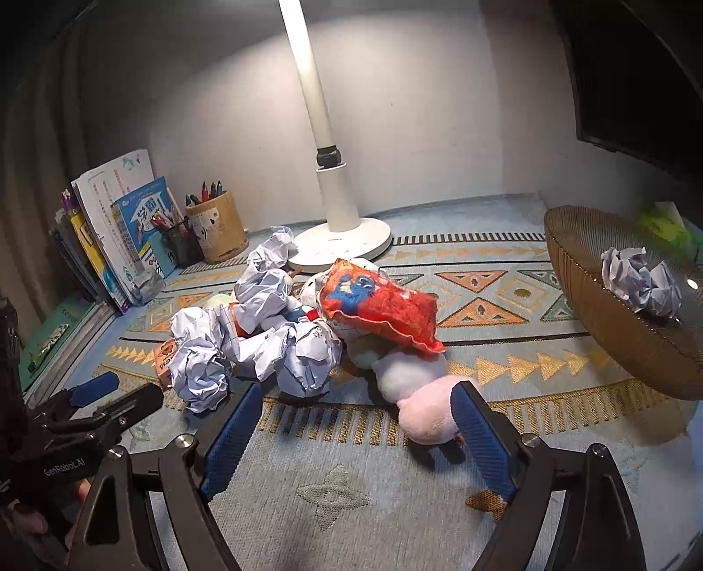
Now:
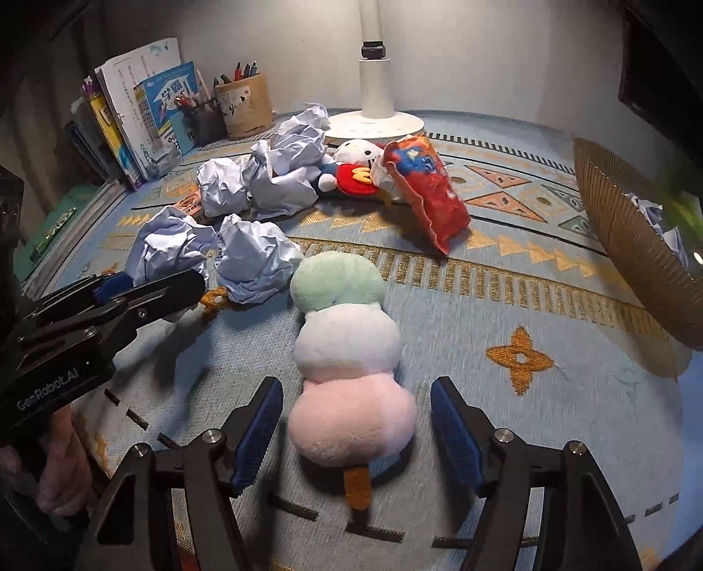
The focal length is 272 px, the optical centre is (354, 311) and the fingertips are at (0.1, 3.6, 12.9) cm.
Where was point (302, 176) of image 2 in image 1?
[269, 329]
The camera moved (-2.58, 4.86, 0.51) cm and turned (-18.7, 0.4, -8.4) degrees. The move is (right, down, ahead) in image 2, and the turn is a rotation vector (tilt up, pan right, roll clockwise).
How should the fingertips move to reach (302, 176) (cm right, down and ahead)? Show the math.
Match in image 1: (269, 329)
Lens distortion: too large to triangulate
Depth: about 19.9 cm
Right of the camera: about -4.3 cm
Down from the camera: about -11.0 cm
From the fingertips = (right, down, depth) - fingertips = (-4.3, -11.0, 19.9) - (0.1, 3.6, 12.9) = (-4.4, -14.6, 7.0) cm
Would closing now pinch that exact spot? no
